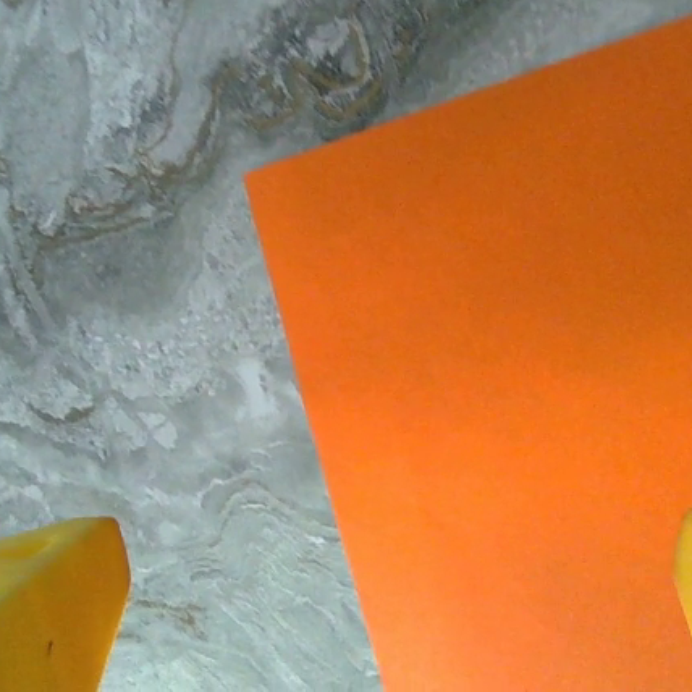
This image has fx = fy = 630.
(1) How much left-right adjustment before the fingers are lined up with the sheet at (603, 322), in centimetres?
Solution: The left/right displacement of the sheet at (603, 322) relative to the tool tip is 3.9 centimetres to the right.
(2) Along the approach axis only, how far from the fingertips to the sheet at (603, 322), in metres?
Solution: Depth-wise, along the approach, the sheet at (603, 322) lies in front of the fingers by 0.039 metres.
